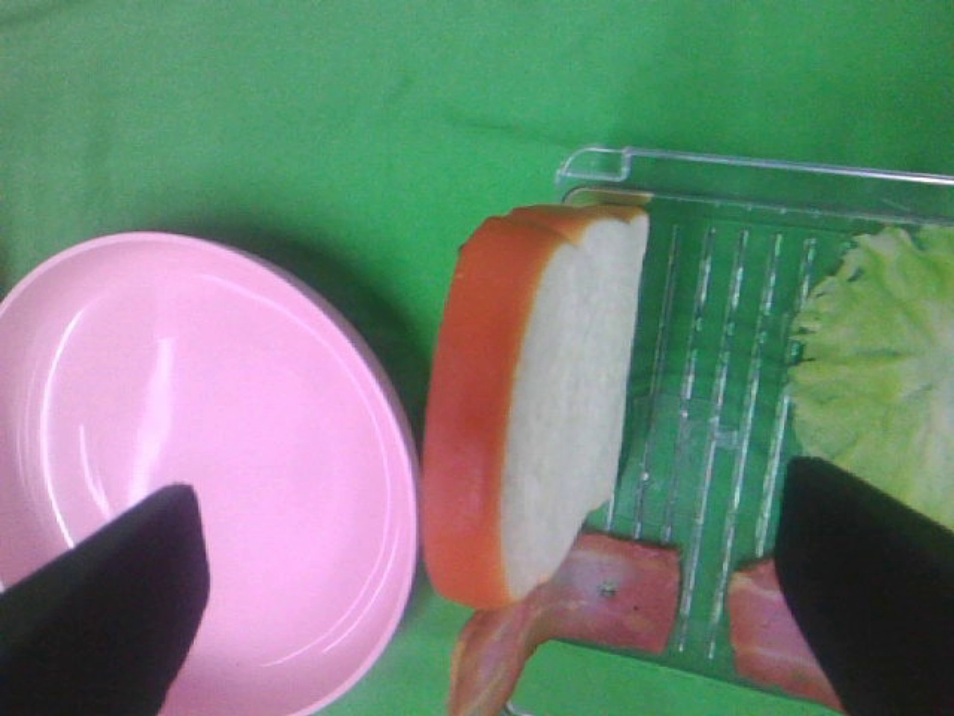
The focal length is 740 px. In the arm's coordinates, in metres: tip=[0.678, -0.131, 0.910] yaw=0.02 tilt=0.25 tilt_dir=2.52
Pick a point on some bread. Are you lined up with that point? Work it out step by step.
Bread: pixel (544, 394)
Where the gripper would land: (505, 453)
Gap right in the image ≈ 0.006 m
Gap up in the image ≈ 0.007 m
Image right, in the arm's axes = (cos(yaw), sin(yaw)) = (cos(0.02), sin(0.02)) = (1.000, 0.020)
Image up, in the arm's axes = (-sin(yaw), cos(yaw)) = (-0.020, 1.000)
Move = gap right × image right + gap up × image up = 0.006 × (1.000, 0.020) + 0.007 × (-0.020, 1.000) = (0.006, 0.007) m
Goal = tip + move = (0.678, -0.131) + (0.006, 0.007) = (0.684, -0.124) m
Length of the move = √(0.006² + 0.007²) = 0.009 m
Lined up (within 0.02 m)? 0.009 < 0.02, so yes
